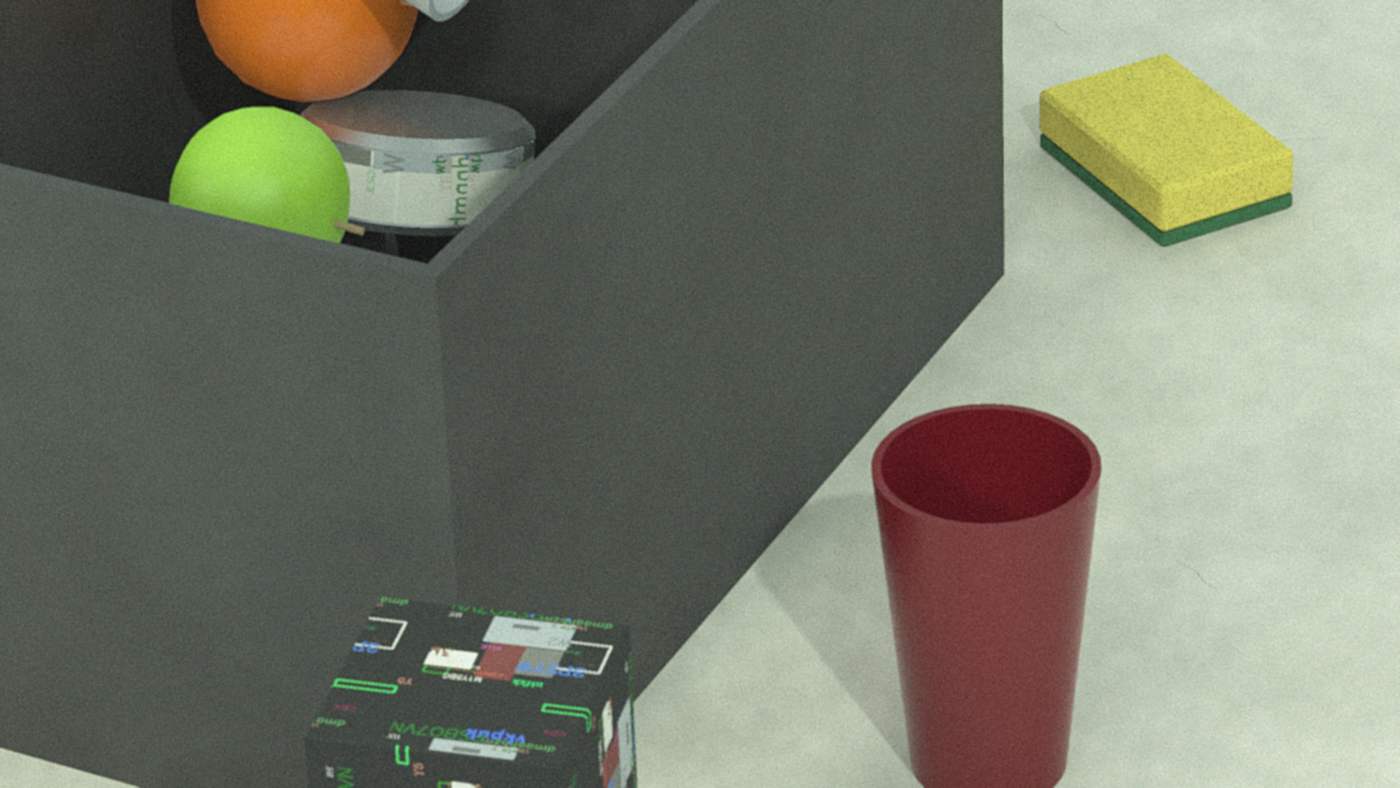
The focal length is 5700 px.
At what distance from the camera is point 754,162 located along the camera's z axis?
1.85 m

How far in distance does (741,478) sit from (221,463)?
226 mm

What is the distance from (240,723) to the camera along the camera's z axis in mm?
1788

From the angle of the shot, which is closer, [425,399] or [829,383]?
[425,399]

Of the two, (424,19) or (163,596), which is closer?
(163,596)

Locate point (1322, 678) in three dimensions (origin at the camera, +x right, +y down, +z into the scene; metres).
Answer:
(0.202, 0.092, 1.853)

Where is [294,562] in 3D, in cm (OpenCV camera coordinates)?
(-12.4, 5.1, 174.2)

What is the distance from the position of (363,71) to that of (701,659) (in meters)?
0.28

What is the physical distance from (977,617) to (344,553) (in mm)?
195

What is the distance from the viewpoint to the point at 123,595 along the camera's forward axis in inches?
70.23

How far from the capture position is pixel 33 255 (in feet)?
5.67

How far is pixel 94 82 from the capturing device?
204.2 centimetres

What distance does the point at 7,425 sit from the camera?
177.0 cm

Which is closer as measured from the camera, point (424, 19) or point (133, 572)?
point (133, 572)

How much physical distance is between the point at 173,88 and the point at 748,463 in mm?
317

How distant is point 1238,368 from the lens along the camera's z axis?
2.01 meters

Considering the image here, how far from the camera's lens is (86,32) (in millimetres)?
2029
